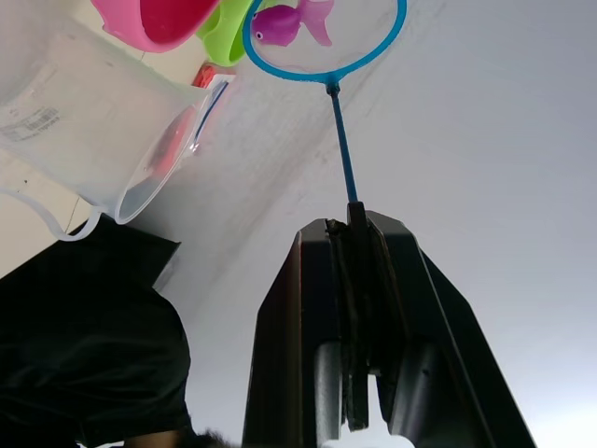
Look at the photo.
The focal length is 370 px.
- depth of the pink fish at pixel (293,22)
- 168 mm
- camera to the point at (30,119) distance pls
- 211 mm
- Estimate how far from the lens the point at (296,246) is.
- 74 mm
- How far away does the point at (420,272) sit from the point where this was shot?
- 67 mm
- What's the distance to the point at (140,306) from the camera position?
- 843 mm
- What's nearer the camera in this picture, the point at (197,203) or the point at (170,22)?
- the point at (170,22)
